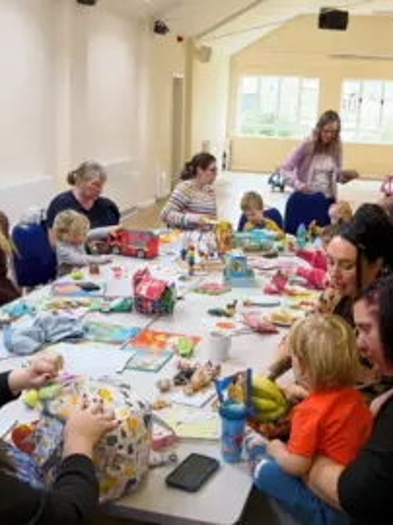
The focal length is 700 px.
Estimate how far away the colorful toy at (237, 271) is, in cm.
366.4
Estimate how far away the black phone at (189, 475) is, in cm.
172.9
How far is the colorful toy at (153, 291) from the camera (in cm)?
302.1
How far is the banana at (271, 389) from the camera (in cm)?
200.0
